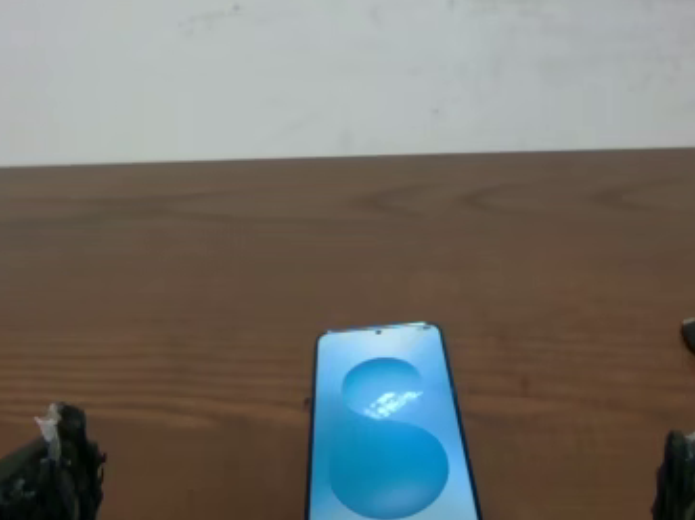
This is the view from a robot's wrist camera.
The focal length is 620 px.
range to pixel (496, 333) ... 14.7 inches.
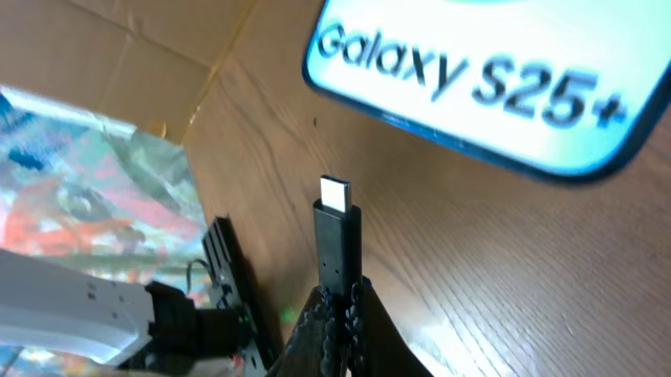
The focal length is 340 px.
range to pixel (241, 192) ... 22.6 inches.
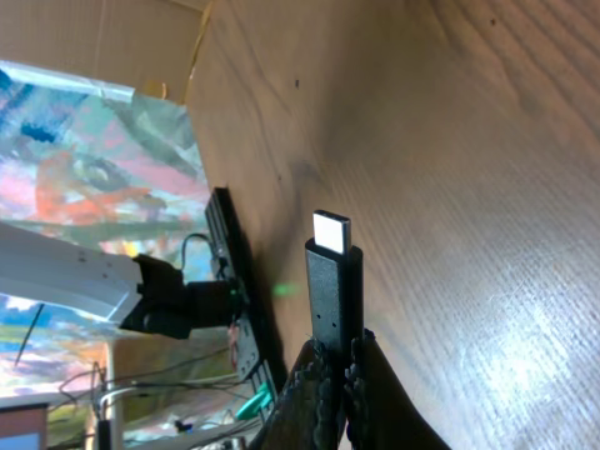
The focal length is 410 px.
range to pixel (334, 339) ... 3.4 inches.
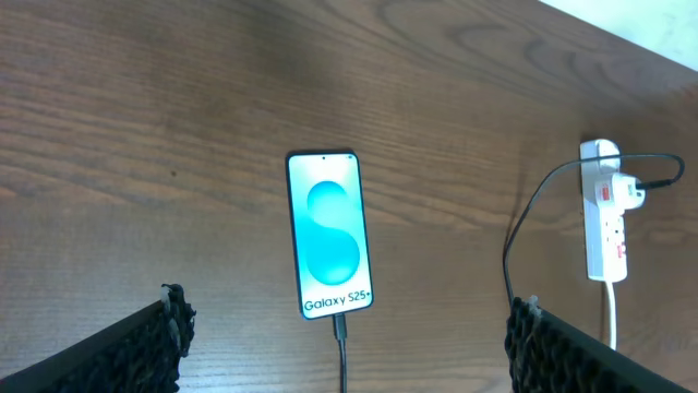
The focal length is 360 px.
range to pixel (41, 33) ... 10.9 inches.
